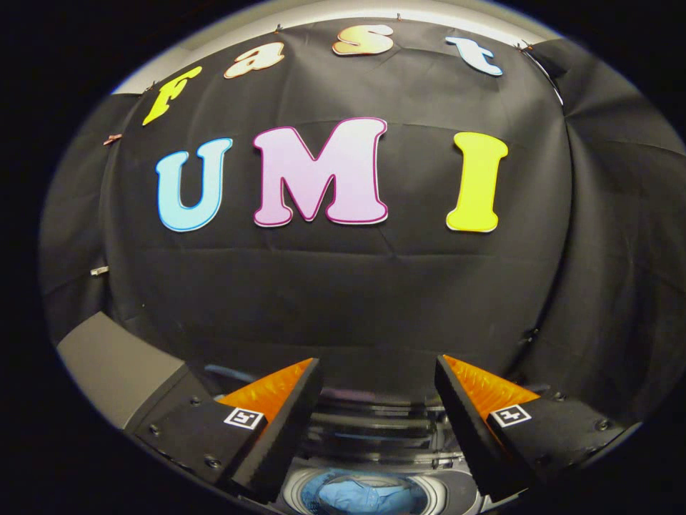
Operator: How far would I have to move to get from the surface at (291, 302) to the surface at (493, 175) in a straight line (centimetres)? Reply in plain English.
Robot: The 3D distance between the surface at (291, 302) and the surface at (493, 175) comes to 72.5 centimetres.
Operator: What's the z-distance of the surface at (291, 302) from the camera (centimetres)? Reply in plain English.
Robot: The surface at (291, 302) appears at a camera distance of 65.5 centimetres.
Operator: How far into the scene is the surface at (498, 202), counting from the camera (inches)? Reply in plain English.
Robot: From the lens, the surface at (498, 202) is about 20.9 inches away.
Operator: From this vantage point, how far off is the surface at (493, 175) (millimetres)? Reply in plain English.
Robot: From the viewpoint of this photo, the surface at (493, 175) is 514 millimetres away.
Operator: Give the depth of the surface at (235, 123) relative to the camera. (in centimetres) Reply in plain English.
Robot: From the viewpoint of this photo, the surface at (235, 123) is 54.9 centimetres away.
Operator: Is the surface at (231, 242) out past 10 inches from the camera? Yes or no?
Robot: Yes
